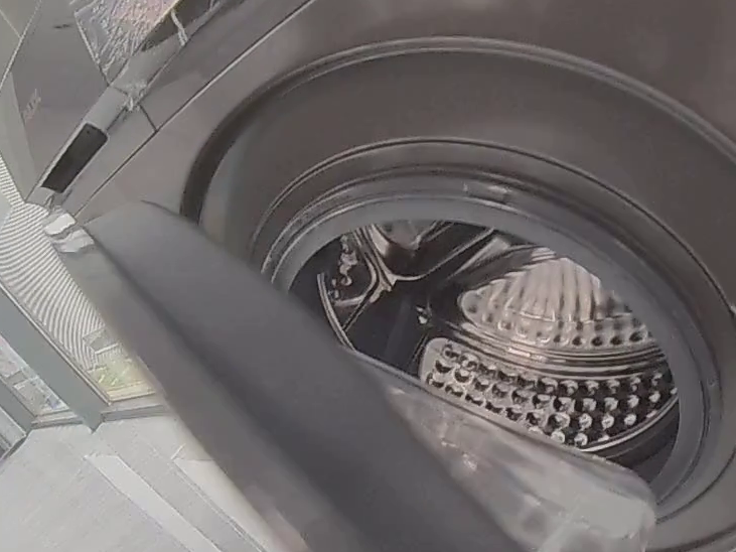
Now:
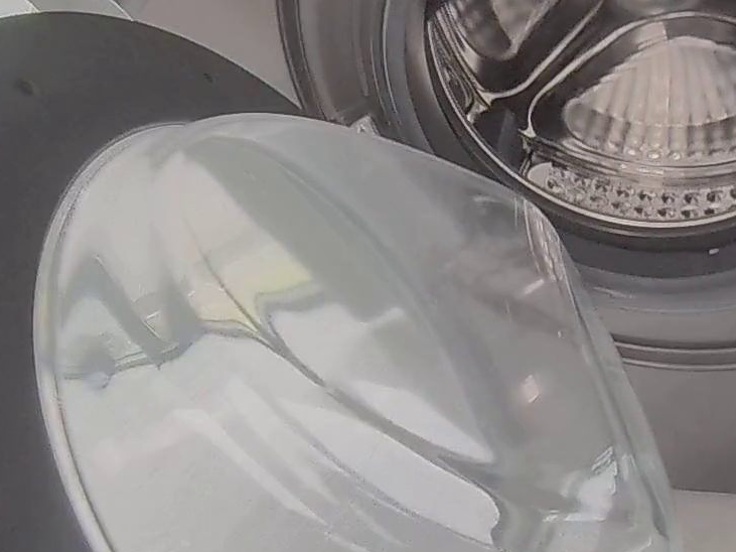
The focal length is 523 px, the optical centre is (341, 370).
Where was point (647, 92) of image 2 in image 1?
[534, 298]
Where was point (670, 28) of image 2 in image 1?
[555, 255]
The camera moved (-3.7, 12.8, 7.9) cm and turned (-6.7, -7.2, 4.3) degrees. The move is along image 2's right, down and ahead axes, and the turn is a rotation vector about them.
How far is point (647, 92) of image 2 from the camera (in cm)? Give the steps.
Same point in image 1: (534, 298)
Lens distortion: too large to triangulate
Depth ≈ 48.1 cm
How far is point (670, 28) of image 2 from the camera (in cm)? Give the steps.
Same point in image 1: (555, 255)
Lens distortion: too large to triangulate
Depth ≈ 41.7 cm
